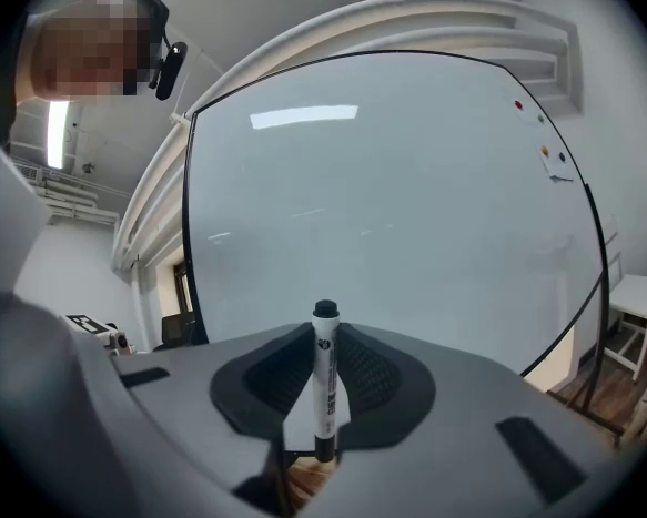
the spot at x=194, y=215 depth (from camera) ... 11.2 inches
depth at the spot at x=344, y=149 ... 9.9 inches
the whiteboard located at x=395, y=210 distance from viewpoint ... 9.3 inches
